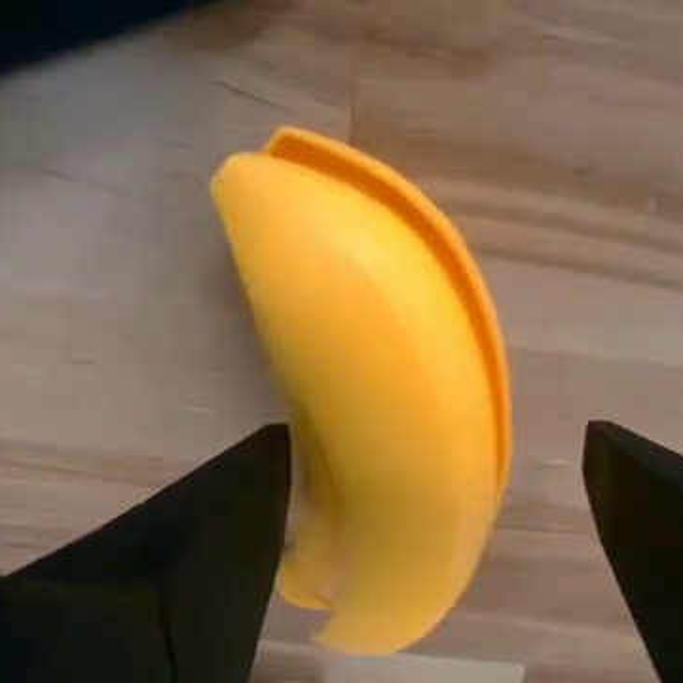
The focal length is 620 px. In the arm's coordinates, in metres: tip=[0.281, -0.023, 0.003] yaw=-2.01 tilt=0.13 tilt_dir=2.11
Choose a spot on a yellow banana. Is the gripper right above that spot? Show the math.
Yellow banana: pixel (376, 418)
Where the gripper would land: (446, 449)
Error right in the picture ≈ -0.012 m
Error up in the picture ≈ 0.012 m
Picture right, in the arm's axes = (cos(yaw), sin(yaw)) = (cos(-2.01), sin(-2.01)) = (-0.425, -0.905)
Picture up, in the arm's axes = (-sin(yaw), cos(yaw)) = (0.905, -0.425)
Move = error right · picture right + error up · picture up = -0.012 · (-0.425, -0.905) + 0.012 · (0.905, -0.425) = (0.016, 0.006) m
Goal = tip + move = (0.281, -0.023) + (0.016, 0.006) = (0.297, -0.017) m
Length of the move = √(0.016² + 0.006²) = 0.017 m
Lined up (within 0.02 m)? 0.017 < 0.02, so yes
